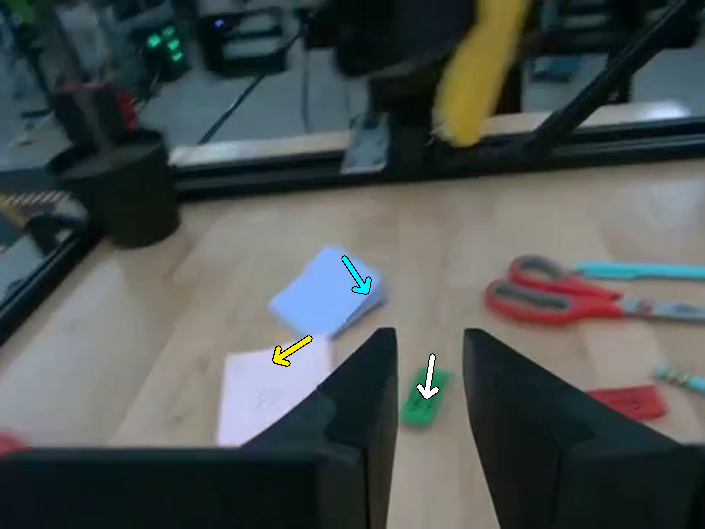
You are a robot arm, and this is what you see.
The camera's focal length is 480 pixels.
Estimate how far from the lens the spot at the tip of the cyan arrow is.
About 38 cm.

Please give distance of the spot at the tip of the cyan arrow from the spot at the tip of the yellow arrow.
About 9 cm.

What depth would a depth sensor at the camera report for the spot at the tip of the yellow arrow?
About 35 cm.

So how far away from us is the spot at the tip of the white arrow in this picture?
About 31 cm.

